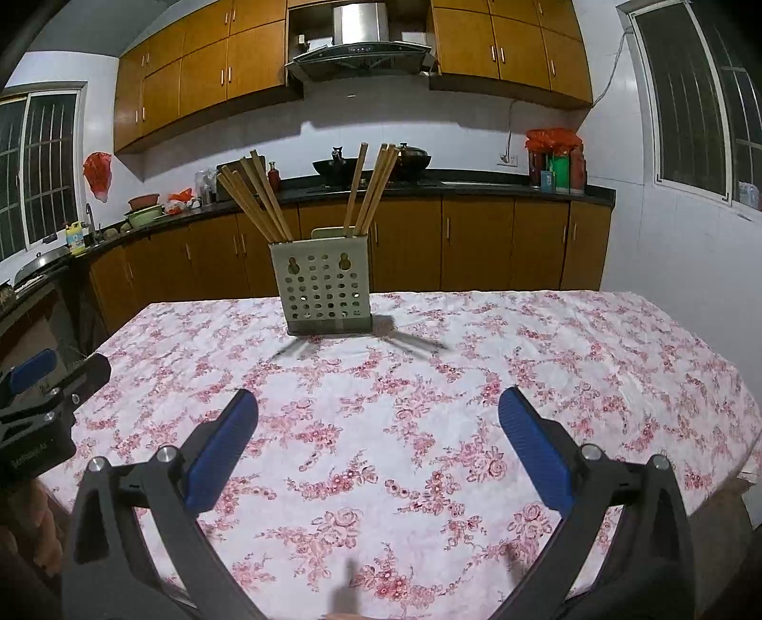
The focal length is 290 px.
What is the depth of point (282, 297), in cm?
39.8
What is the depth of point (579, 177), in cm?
152.7
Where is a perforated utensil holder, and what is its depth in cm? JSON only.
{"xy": [321, 274], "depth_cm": 38.1}
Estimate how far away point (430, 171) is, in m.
1.828
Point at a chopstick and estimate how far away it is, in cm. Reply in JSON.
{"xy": [257, 164], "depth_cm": 28.4}
